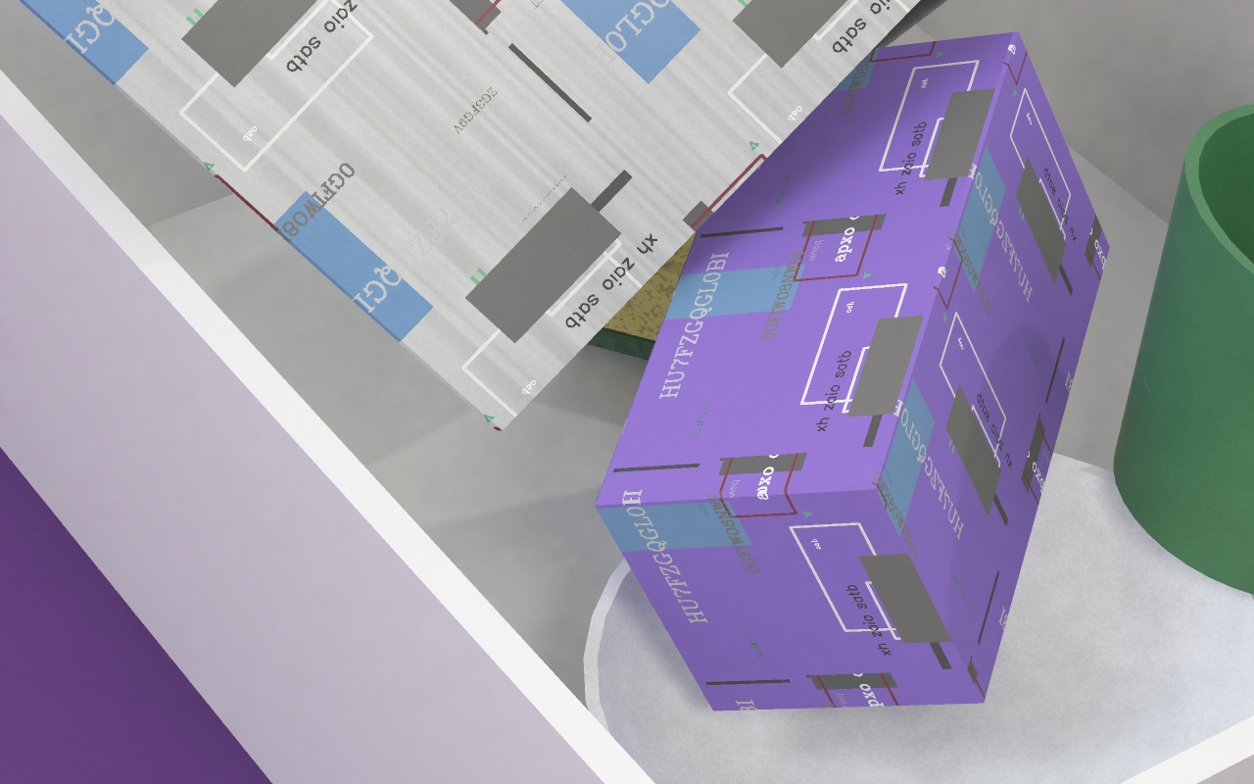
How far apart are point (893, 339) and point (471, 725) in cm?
12.5

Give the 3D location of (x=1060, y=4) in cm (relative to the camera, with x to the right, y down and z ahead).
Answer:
(11.4, -10.2, 100.0)

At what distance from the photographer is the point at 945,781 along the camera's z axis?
83.5 centimetres

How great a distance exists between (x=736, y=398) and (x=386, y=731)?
99 mm

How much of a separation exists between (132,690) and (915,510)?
0.204 metres

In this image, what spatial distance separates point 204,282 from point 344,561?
0.791 feet

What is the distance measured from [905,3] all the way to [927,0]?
0.401 ft

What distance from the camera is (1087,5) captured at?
3.244 feet

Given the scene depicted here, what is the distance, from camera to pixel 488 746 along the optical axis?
0.722m

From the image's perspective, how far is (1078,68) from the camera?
1.004 metres

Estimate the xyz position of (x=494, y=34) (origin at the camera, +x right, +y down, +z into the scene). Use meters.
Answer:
(-0.028, -0.075, 0.793)

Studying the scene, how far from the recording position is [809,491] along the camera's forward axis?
29.84 inches

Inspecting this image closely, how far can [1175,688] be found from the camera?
84.1 cm

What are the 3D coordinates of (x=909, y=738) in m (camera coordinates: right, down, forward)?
(0.063, 0.077, 0.845)

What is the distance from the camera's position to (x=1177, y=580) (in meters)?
0.850

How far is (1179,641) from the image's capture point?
2.774 ft

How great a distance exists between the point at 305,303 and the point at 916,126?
0.690ft

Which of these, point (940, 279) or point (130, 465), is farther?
point (130, 465)

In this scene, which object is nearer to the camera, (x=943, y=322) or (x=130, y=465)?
(x=943, y=322)

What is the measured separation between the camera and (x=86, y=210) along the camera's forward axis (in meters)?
0.811
